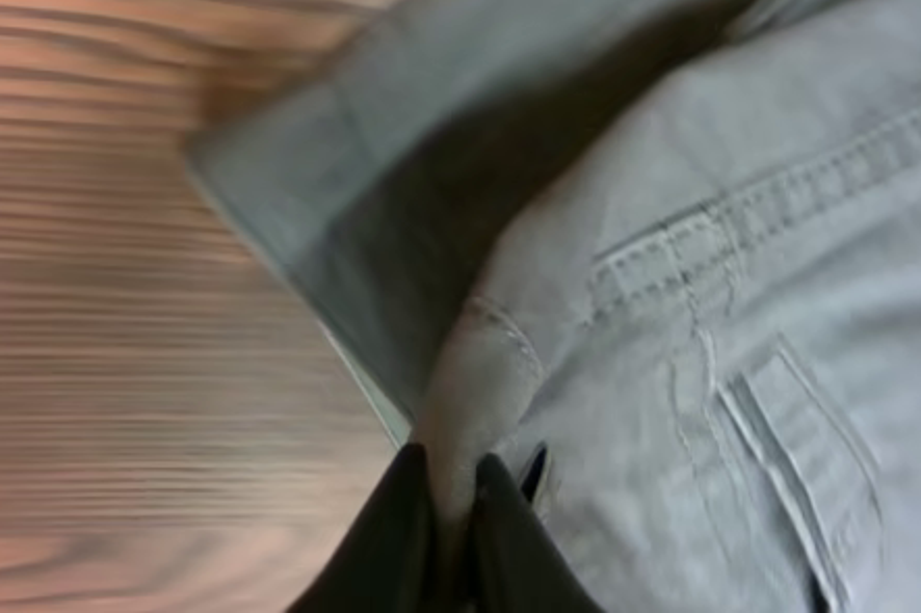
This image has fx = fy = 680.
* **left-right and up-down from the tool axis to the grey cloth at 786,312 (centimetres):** right by 11, then down by 5
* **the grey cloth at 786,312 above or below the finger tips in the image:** above
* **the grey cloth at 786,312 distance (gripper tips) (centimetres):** 17
